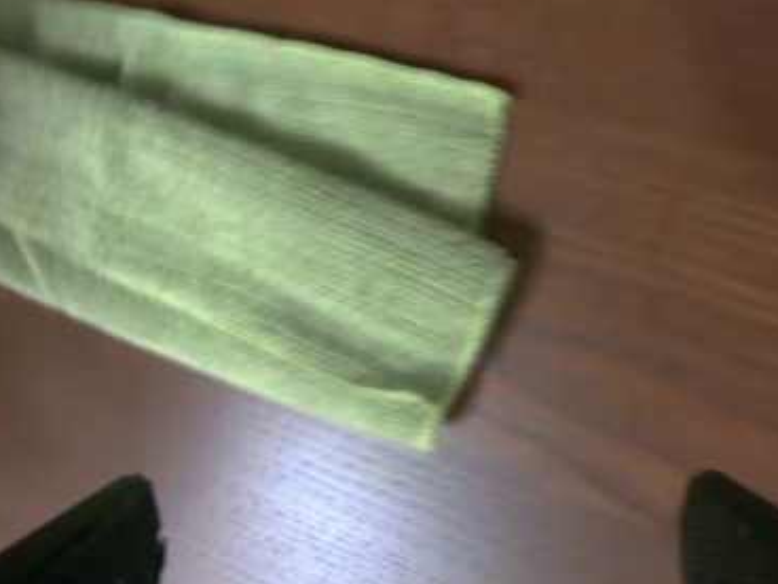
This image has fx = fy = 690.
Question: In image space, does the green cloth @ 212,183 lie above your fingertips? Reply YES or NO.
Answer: YES.

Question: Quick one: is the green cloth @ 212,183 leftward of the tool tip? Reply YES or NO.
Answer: YES.

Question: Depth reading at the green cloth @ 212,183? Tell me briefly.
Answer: 27.2 cm.

